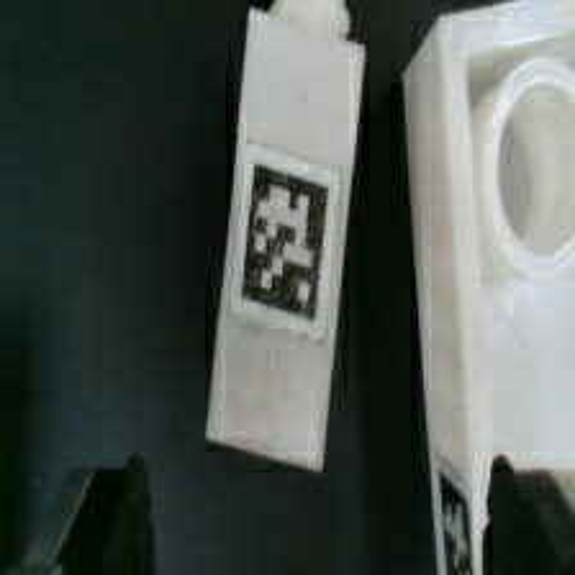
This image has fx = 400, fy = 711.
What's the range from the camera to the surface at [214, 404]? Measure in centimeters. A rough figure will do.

10 centimeters

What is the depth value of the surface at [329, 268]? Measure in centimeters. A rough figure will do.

10 centimeters

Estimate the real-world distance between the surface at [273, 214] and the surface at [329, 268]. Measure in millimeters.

17 millimeters

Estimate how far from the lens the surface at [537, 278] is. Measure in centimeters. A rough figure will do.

11 centimeters

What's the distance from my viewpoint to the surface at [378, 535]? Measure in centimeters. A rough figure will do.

13 centimeters

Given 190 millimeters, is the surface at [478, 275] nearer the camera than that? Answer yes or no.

yes

